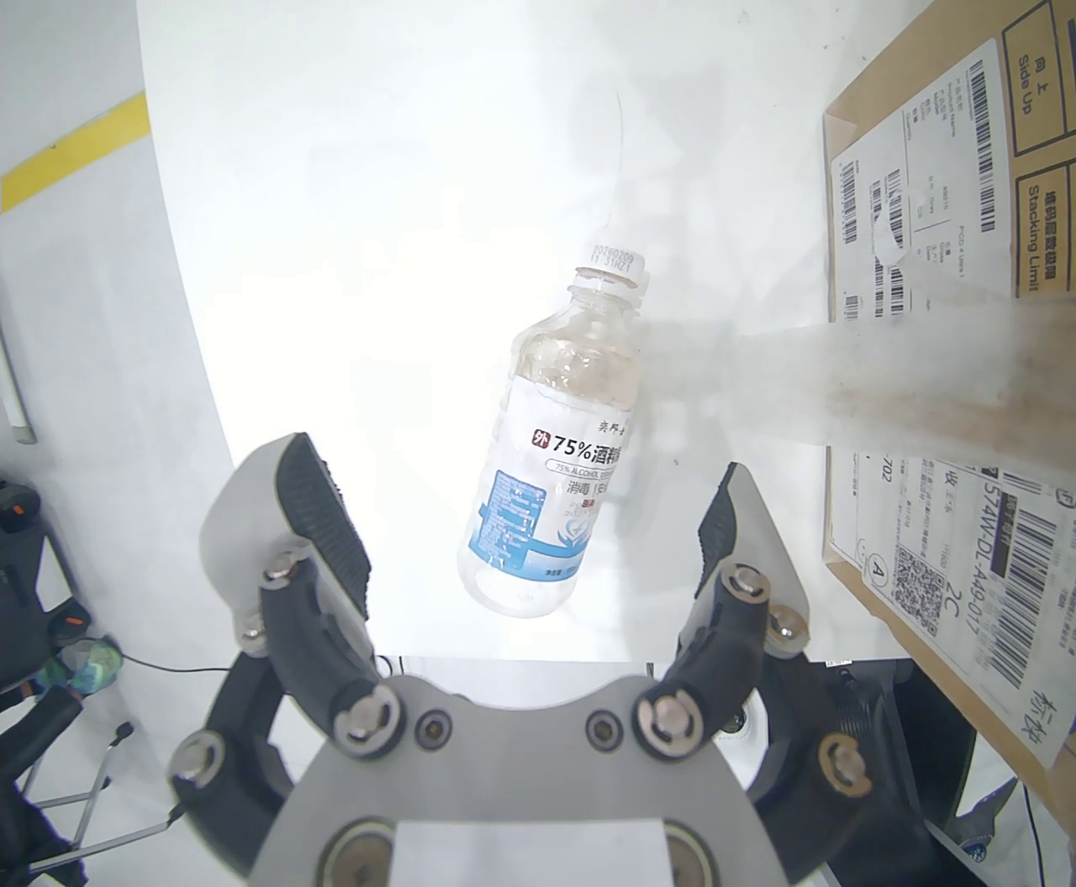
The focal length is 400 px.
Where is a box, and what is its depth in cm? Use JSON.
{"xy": [951, 568], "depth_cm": 12.6}
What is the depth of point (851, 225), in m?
0.17
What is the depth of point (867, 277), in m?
0.16
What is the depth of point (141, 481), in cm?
110.2
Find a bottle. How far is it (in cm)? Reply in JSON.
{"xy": [561, 426], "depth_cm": 16.9}
